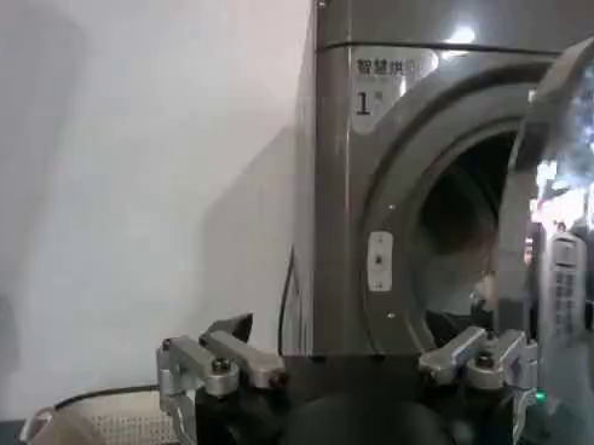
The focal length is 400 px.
| point <232, 138> depth | 4.3 feet |
| point <362, 283> distance from viewpoint | 1.8 feet |
| point <200, 39> z distance from camera | 4.3 feet |
| distance between point <177, 126> and point <172, 68> | 0.6 feet |
| point <172, 68> camera distance | 4.3 feet |
